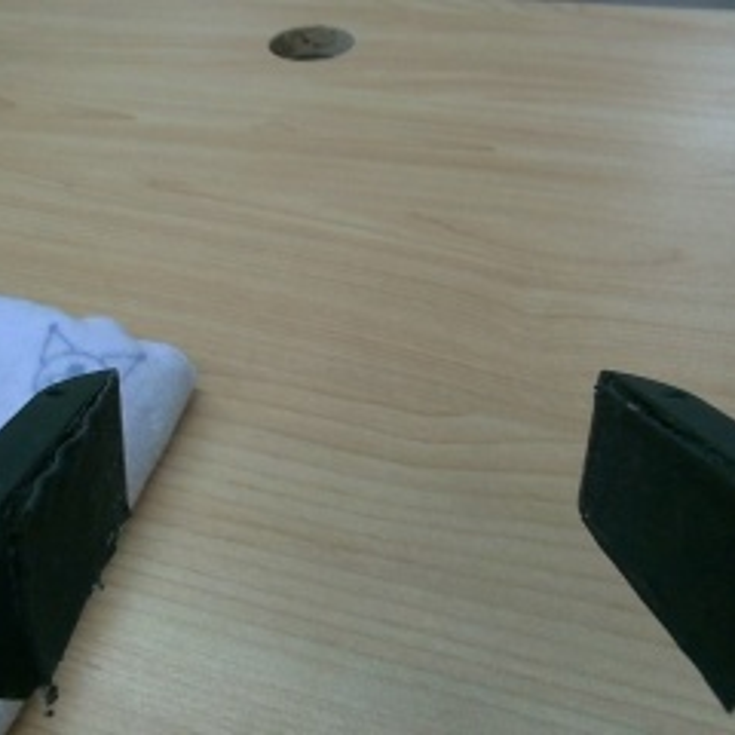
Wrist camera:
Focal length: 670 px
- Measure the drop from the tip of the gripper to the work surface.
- about 6.9 centimetres
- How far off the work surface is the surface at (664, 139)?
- about 0.0 centimetres
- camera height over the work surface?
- about 15.7 centimetres
